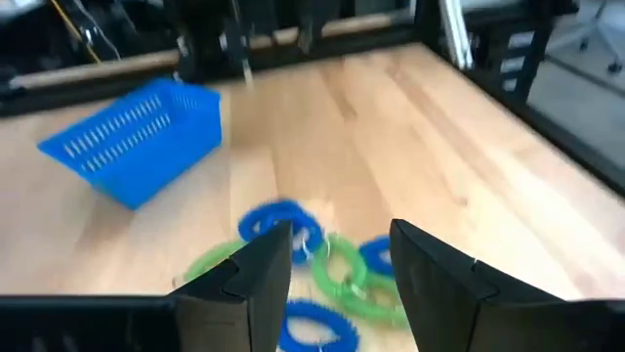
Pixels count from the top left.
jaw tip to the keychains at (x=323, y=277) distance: 130 mm.
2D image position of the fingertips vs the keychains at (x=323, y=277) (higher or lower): Higher.
